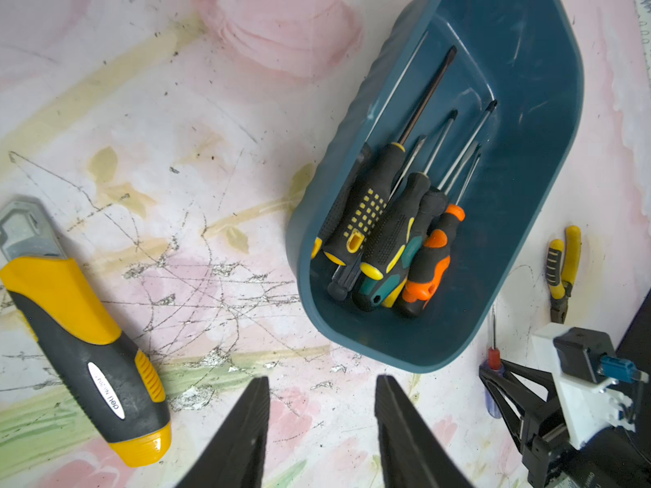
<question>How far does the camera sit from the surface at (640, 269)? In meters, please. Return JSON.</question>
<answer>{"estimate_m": 0.507}</answer>
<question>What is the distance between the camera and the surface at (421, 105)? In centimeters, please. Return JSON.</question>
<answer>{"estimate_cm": 21.5}</answer>
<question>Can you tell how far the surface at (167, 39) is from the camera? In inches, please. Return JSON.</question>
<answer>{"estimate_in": 5.8}</answer>
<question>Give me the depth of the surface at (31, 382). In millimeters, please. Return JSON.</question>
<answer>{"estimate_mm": 154}</answer>
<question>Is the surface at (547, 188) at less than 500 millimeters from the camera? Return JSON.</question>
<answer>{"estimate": true}</answer>
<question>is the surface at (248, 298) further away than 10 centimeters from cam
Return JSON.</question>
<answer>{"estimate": true}</answer>
